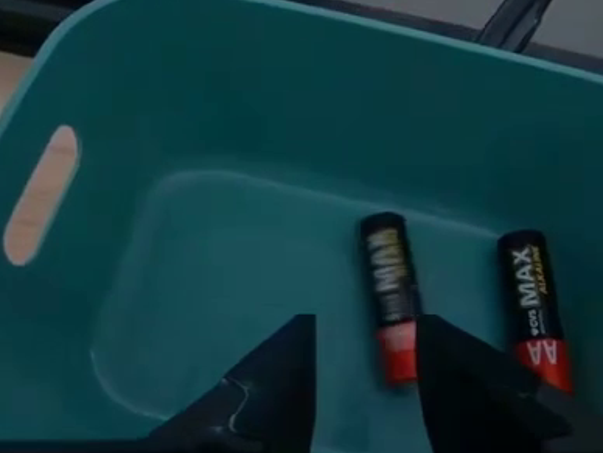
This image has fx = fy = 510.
**Question:** Quick one: depth of pixel (171,408)?
**Answer:** 13.4cm

**Question:** How much farther into the scene does pixel (261,307) lie than pixel (6,288)?
**Answer:** 4.4cm

**Question:** Say how far pixel (6,288) is from pixel (162,318).
**Answer:** 4.7cm

**Question:** Please identify which of pixel (87,42) and the teal bin seen at (201,151) is nearest the camera.
**Answer:** pixel (87,42)

**Question:** Is pixel (64,288) nearer to the point the photo was taken from than pixel (188,235)?
**Answer:** yep

